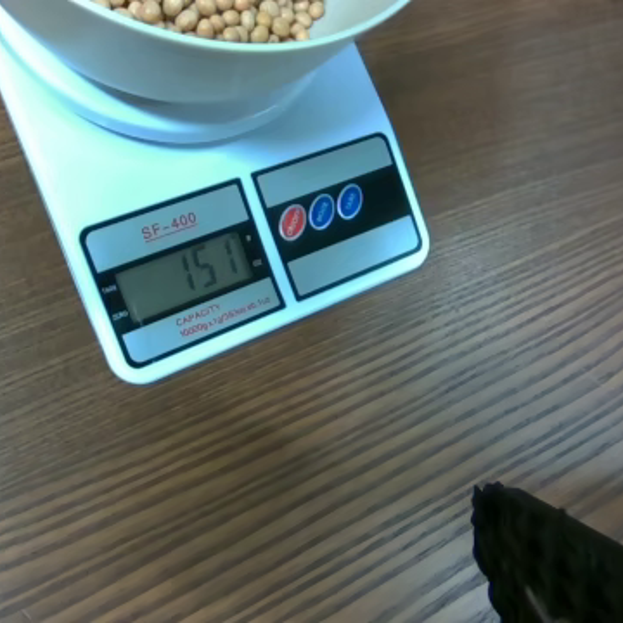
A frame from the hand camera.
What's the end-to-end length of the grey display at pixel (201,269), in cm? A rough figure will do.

It comes to about 5 cm.

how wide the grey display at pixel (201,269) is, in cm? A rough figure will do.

Roughly 2 cm.

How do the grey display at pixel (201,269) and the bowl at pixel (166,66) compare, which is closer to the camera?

It's the bowl.

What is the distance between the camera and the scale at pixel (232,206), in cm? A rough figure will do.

Maybe 22 cm.

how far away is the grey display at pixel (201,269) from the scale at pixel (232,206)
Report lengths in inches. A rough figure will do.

It comes to 1 in.

